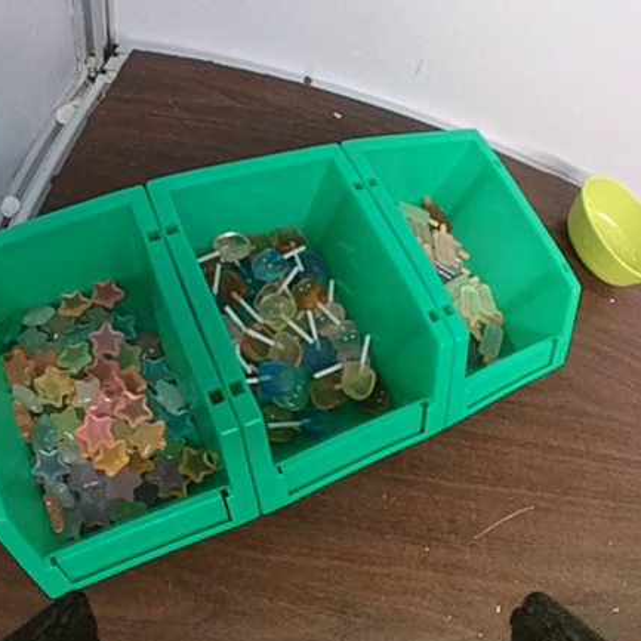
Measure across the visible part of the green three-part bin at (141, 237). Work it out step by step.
Real size ≈ 18.4 cm
Opposite edges: (197, 171), (314, 491)
Size in pixels = √((314 - 197)² + (491 - 171)²) = 341 px
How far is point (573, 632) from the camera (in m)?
0.07
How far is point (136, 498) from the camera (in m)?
0.26
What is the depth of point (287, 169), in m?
0.28
